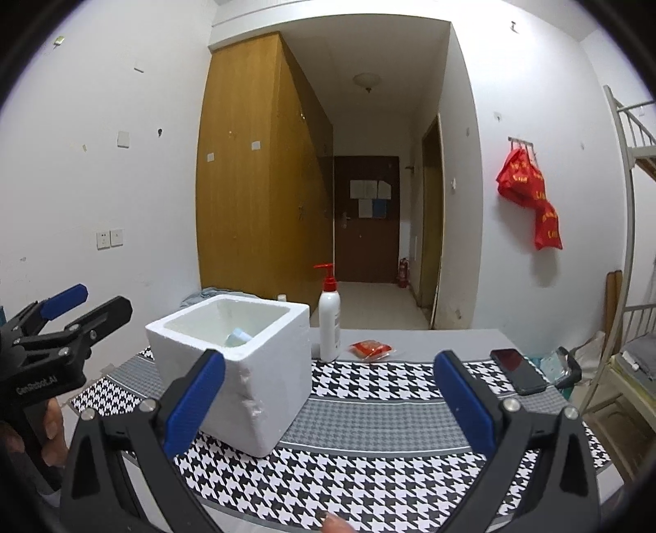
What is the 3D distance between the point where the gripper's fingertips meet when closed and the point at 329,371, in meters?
0.371

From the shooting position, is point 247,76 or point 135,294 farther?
point 247,76

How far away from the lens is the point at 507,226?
1162 millimetres

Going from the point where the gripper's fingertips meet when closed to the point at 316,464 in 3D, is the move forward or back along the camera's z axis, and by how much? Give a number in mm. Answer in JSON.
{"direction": "forward", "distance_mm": 125}

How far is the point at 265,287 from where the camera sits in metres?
1.625

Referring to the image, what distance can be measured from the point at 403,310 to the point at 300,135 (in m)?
2.183

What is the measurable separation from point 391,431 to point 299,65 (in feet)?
8.888

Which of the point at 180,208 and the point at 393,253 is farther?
the point at 393,253

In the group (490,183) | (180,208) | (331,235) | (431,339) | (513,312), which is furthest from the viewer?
(331,235)

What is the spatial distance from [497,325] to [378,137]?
3394 mm

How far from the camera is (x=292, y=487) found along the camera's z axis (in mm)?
217

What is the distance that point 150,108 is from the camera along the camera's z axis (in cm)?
93.2

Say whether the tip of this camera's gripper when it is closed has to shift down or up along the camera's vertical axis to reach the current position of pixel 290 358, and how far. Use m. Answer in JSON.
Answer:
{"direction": "down", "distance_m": 0.067}

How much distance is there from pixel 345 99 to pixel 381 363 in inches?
126.00

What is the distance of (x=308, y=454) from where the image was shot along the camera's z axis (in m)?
0.272

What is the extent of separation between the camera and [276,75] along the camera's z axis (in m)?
1.292

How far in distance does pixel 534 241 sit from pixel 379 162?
117.75 inches

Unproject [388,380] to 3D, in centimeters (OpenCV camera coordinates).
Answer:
(11.2, 19.0, 43.7)

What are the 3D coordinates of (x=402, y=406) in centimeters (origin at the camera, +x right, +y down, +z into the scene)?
(12.0, 20.7, 35.9)

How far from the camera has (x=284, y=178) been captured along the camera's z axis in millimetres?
1709

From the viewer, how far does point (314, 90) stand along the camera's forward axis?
231.8 cm

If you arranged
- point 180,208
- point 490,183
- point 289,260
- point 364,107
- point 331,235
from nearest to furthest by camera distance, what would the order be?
point 490,183 → point 180,208 → point 289,260 → point 364,107 → point 331,235

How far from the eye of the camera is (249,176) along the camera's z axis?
1.466m

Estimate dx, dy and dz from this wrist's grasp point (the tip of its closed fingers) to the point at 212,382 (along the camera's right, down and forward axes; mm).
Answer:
(-51, 8, -35)

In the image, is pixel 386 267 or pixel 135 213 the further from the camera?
pixel 386 267

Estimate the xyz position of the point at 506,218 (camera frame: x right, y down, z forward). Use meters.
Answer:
(1.024, -0.349, 1.153)

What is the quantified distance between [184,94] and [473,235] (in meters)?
2.153
